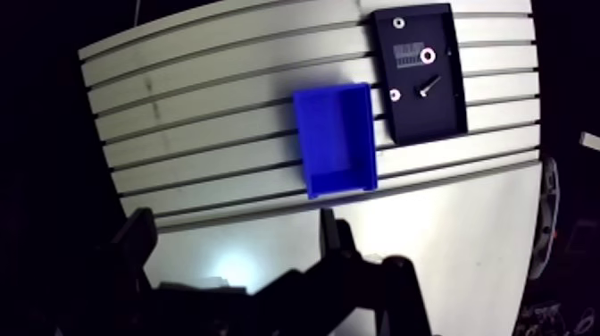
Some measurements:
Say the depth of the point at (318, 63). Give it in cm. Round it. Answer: 50
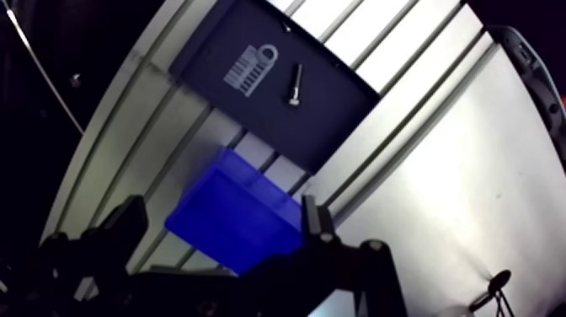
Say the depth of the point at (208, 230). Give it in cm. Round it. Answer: 40
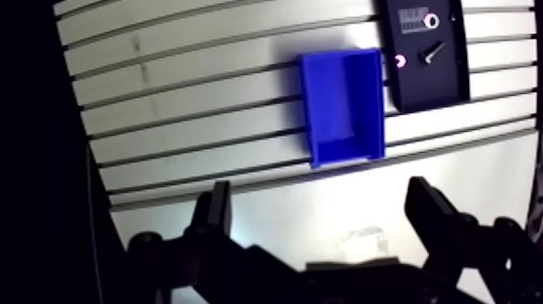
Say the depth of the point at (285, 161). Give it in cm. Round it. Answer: 56
